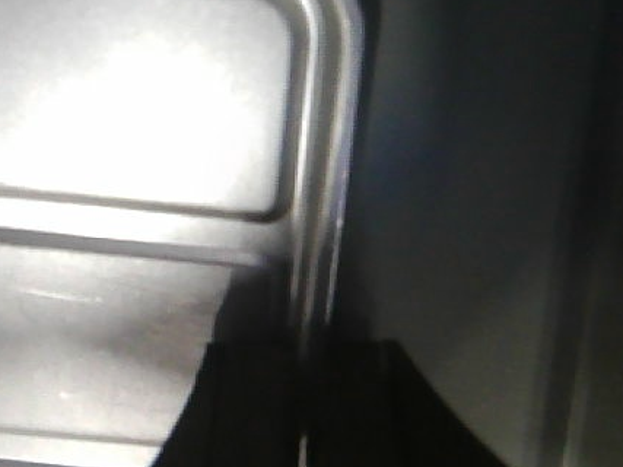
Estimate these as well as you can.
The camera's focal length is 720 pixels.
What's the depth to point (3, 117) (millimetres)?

110 mm

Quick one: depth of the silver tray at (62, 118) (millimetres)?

110 mm

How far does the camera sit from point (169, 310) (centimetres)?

11.9 cm

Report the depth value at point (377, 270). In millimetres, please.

119 mm

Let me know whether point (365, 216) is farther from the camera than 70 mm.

yes

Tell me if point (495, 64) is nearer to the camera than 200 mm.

yes

